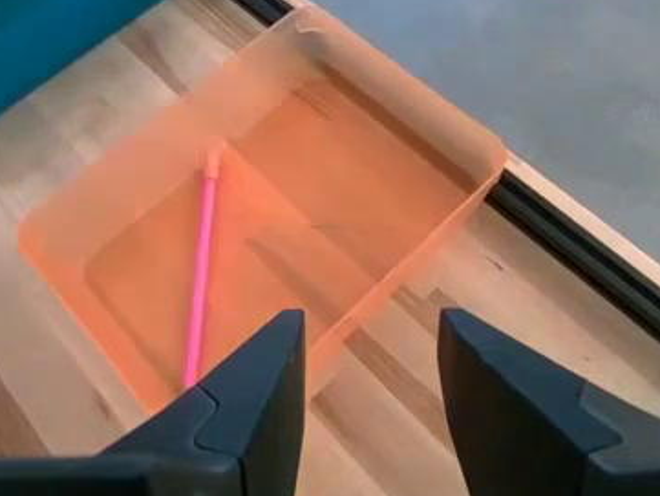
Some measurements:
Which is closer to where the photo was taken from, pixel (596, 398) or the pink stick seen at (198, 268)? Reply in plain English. That would be pixel (596, 398).
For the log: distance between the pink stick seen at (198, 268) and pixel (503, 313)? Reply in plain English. Roughly 20.5 centimeters.
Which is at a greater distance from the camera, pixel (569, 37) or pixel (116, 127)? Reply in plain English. Pixel (569, 37) lies farther out.
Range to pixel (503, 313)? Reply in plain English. Depth: 38.7 centimeters.
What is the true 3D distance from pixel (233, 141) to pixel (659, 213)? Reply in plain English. It's about 124.8 centimeters.
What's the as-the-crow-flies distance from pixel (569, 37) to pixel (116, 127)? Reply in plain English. 149.1 centimeters
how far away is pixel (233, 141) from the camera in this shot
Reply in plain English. About 45.2 centimeters from the camera.
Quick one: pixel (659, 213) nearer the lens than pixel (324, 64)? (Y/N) N
